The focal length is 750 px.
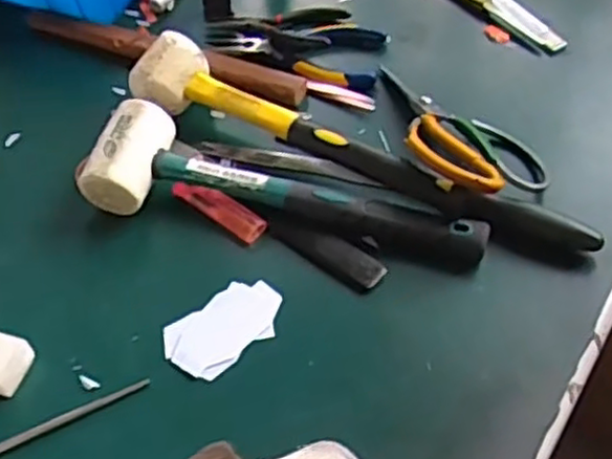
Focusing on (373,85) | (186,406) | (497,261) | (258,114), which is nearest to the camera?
(186,406)

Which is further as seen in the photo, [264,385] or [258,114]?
[258,114]

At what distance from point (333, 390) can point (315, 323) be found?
46mm

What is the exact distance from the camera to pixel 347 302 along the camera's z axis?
49.4 centimetres

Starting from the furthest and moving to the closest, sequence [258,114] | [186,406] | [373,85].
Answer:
[373,85] > [258,114] > [186,406]

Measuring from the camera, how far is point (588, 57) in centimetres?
62.9

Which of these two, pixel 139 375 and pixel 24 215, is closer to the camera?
pixel 139 375

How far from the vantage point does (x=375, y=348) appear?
474 millimetres

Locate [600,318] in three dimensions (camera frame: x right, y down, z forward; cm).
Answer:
(19.0, 5.7, 48.3)

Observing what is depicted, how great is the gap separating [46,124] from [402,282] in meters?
0.327

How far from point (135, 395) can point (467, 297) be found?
22.3 cm

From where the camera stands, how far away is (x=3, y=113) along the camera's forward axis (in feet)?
2.079

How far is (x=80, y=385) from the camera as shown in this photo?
18.61 inches

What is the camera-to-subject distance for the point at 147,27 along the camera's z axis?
27.56 inches

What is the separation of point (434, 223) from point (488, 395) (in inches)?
4.70

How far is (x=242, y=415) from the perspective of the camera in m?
0.455

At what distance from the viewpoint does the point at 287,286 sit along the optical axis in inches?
19.81

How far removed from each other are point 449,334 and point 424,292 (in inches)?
1.36

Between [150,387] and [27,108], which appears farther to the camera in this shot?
[27,108]

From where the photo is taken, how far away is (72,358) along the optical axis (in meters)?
0.484

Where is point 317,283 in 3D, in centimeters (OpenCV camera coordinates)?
(0.7, 3.6, 50.4)

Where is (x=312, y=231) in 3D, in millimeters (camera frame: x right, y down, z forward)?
(5, 1, 526)

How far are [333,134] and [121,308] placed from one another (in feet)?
0.619
